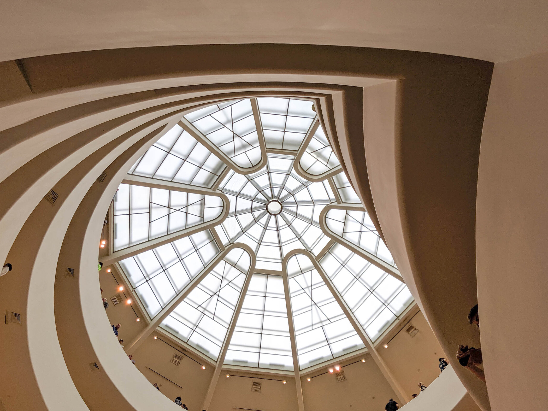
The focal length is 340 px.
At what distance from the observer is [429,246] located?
20.9ft

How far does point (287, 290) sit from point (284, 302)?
0.94 m

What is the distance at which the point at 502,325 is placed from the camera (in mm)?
3701

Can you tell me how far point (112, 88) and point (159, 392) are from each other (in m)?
15.7

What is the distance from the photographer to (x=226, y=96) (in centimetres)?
776

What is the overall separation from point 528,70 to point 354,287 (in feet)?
65.0

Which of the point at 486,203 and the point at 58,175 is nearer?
the point at 486,203

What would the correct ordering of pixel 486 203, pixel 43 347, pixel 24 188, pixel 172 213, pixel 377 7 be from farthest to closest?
pixel 172 213, pixel 43 347, pixel 24 188, pixel 486 203, pixel 377 7

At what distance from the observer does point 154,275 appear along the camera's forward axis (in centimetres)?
1972

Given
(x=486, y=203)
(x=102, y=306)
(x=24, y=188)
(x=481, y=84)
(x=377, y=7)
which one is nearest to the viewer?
(x=377, y=7)

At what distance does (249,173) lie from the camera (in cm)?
1948

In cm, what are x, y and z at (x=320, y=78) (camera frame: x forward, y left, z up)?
(511, -68, 190)

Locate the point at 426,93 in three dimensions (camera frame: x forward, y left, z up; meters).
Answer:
(4.83, -2.13, 1.56)

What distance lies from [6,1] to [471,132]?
584cm

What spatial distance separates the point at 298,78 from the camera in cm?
499

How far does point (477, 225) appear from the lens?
408 cm

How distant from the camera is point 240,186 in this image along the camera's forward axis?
20.9 m

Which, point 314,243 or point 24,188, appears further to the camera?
point 314,243

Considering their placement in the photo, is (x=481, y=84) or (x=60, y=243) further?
(x=60, y=243)

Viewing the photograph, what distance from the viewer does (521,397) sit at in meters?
3.54

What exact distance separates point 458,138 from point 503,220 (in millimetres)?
2569

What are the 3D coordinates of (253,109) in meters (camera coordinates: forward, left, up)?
(17.28, 1.06, 4.86)

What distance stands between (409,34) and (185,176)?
17.2 m
